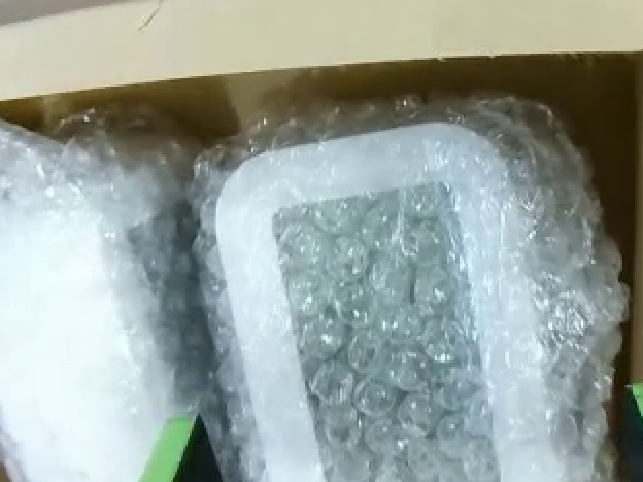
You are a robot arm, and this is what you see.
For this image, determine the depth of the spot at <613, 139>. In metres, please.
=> The camera is 0.184 metres from the spot at <613, 139>.
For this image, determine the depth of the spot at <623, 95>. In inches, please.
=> It's 7.1 inches away.
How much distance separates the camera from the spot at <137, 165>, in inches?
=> I'd estimate 6.6 inches.
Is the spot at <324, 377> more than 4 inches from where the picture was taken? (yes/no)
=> Yes
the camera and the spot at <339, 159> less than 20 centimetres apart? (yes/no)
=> Yes
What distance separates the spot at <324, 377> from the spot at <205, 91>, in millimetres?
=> That's roughly 96 millimetres.
